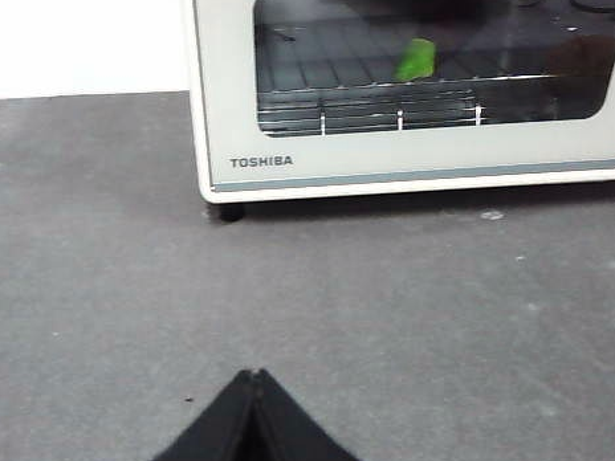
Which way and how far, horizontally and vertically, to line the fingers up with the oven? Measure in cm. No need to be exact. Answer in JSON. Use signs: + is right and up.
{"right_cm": 9, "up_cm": 4}
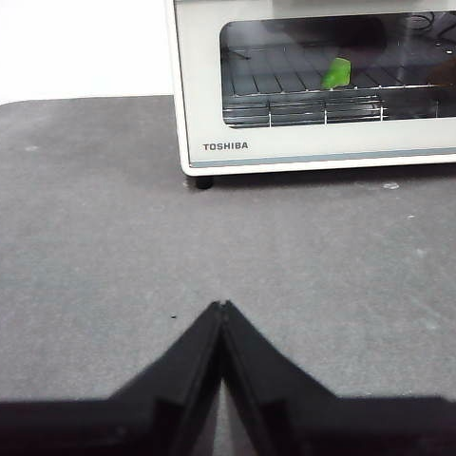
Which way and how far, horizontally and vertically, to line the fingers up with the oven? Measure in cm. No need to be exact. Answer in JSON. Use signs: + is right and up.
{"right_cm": 20, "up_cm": 4}
